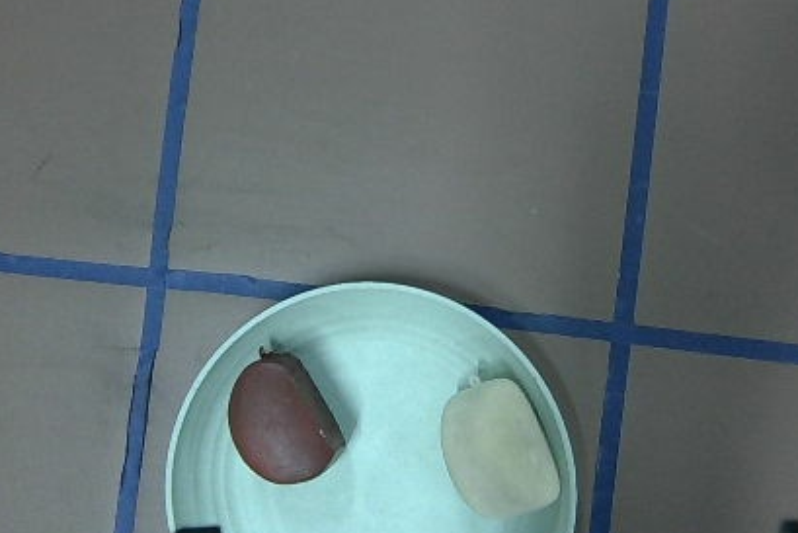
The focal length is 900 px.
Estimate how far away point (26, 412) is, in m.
0.480
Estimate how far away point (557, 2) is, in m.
0.471
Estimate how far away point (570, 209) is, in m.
0.465
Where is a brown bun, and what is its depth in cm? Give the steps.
Location: (281, 418)
Edges: (246, 368), (313, 478)
Size in the image = √((313 − 246)² + (478 − 368)²) = 129 px
Actual size ≈ 6.1 cm
Depth = focal length × actual size / size in the image = 900 × 6.1 / 129 = 42.6 cm
